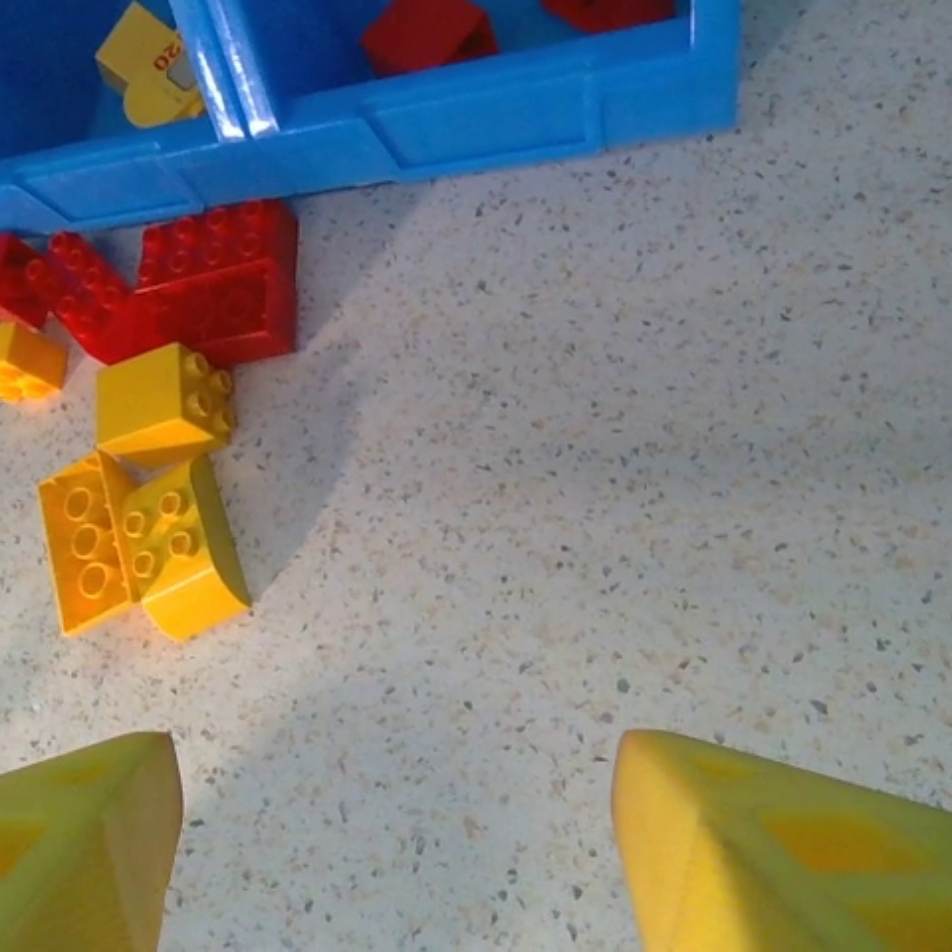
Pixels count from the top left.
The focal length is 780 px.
Q: If this photo were mirrored top-to-bottom, would the little orange brick near x=6, y=361 appear on the right or left of the loose red bricks near x=193, y=276?
A: left
Q: Loading items starting from the right side of the image, is the loose red bricks near x=193, y=276 loaded before or after the little orange brick near x=6, y=361?
A: before
